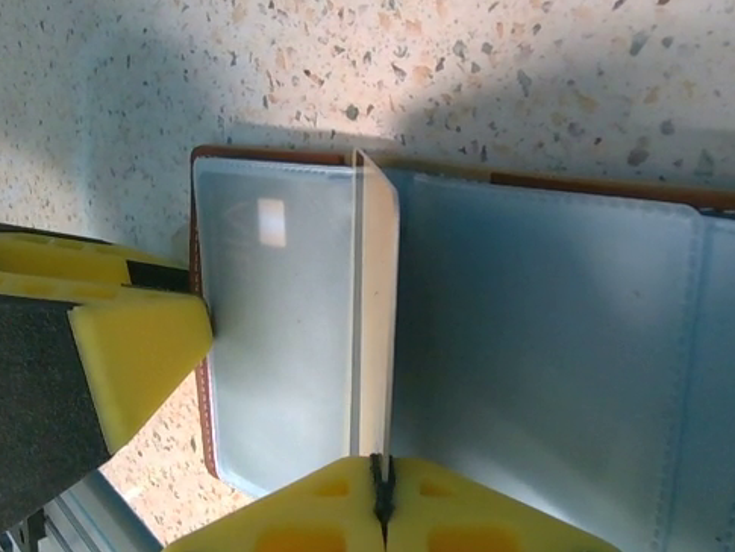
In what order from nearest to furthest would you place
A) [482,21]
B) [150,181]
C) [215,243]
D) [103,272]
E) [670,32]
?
[670,32] → [482,21] → [215,243] → [103,272] → [150,181]

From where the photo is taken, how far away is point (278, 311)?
145mm

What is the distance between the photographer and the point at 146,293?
148mm

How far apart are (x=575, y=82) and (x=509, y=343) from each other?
0.150ft

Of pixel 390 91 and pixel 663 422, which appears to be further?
pixel 390 91

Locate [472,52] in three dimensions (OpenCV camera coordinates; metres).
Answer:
(0.019, -0.041, 0.108)

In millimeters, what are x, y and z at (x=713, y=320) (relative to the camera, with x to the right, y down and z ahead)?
(48, 6, 82)

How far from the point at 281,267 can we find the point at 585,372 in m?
0.074

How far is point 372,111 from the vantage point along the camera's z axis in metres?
0.127

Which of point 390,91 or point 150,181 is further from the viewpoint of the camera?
point 150,181

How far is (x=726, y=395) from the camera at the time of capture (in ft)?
0.270

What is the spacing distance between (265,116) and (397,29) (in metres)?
0.047

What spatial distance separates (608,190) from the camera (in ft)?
0.308

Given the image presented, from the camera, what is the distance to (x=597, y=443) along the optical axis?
9.7cm

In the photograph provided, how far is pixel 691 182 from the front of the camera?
0.087m

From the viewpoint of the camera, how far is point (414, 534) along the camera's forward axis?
0.067m

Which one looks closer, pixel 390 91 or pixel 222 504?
pixel 390 91

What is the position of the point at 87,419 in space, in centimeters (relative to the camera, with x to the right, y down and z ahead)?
(-6.2, 3.1, 13.1)

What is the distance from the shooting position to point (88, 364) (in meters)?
0.128

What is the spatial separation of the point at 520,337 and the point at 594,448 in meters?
0.022

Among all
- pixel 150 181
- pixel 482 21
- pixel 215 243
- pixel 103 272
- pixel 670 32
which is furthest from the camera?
pixel 150 181

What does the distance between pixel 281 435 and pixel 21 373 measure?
63 mm

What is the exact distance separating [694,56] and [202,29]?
0.128m
